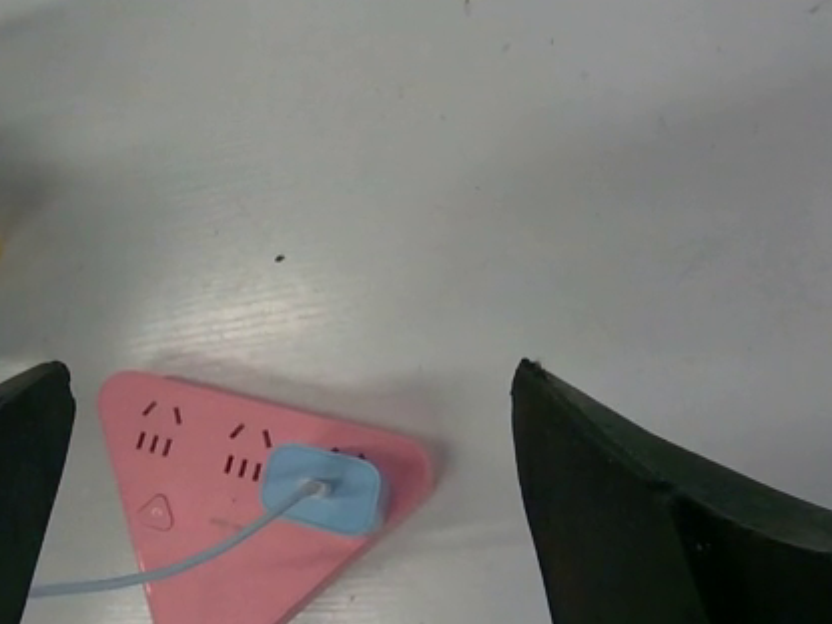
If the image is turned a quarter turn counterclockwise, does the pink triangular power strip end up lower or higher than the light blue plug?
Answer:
lower
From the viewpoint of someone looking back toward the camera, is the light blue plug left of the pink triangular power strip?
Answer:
yes
